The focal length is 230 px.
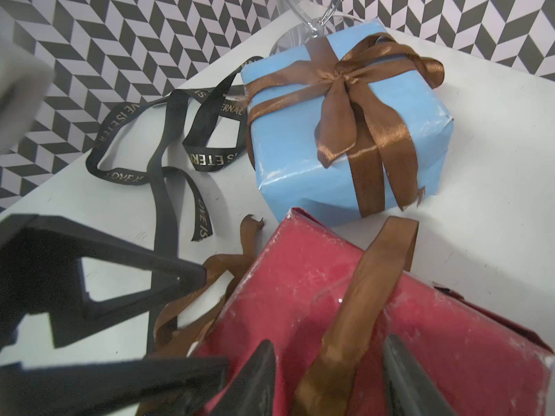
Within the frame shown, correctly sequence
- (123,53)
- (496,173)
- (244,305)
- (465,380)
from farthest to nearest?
(123,53), (496,173), (244,305), (465,380)

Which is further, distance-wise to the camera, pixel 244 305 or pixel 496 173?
pixel 496 173

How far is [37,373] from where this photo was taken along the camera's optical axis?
72mm

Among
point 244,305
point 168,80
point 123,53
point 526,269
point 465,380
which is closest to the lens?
point 465,380

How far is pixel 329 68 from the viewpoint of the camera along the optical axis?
0.623ft

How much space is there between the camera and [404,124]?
14.3 centimetres

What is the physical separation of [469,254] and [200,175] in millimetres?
284

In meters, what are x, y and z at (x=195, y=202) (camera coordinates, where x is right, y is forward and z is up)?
(-0.087, 0.270, 0.004)

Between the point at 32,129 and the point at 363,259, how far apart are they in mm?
462

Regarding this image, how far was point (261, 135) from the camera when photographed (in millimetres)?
183

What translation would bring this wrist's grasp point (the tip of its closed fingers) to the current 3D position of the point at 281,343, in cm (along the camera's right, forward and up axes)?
(-1.6, 1.4, -0.4)

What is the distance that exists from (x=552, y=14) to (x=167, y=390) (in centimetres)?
41.1

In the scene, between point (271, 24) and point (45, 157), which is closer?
point (45, 157)

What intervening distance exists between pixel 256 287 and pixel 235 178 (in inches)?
6.86

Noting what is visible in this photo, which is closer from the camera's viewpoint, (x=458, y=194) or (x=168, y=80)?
(x=458, y=194)

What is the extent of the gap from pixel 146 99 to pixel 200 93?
0.394ft

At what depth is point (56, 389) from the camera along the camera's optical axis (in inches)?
2.84

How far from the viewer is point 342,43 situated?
7.96 inches

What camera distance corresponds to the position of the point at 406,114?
0.149 metres

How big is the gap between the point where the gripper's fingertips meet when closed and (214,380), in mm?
49

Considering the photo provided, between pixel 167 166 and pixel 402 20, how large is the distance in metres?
0.381

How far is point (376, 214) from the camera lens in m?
0.201

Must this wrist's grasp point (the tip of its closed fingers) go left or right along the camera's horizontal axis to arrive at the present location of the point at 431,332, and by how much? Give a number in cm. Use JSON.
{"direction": "right", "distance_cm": 4.4}

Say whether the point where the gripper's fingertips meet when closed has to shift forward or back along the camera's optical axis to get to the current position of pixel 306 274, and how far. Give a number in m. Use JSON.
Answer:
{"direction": "forward", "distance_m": 0.025}

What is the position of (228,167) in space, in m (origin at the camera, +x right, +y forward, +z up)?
(-0.056, 0.289, 0.044)

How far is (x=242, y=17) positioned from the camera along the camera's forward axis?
44.8 centimetres

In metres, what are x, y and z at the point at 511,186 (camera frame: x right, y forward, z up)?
(0.209, 0.181, 0.018)
